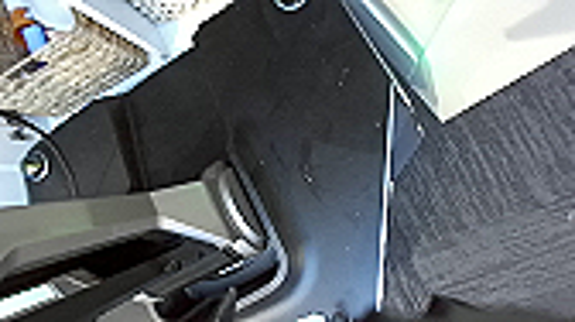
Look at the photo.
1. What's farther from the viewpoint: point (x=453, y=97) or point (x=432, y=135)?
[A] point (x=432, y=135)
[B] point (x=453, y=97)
[A] point (x=432, y=135)
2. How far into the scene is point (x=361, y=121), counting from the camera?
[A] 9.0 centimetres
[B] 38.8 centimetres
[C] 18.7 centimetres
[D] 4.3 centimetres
[B] 38.8 centimetres
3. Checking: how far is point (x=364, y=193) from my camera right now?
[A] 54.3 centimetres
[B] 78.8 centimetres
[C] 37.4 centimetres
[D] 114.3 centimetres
[C] 37.4 centimetres
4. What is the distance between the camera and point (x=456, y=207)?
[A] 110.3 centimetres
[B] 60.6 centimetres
[B] 60.6 centimetres
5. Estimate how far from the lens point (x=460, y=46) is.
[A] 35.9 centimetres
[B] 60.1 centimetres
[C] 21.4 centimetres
[A] 35.9 centimetres
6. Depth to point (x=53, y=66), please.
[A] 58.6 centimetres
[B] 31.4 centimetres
[A] 58.6 centimetres
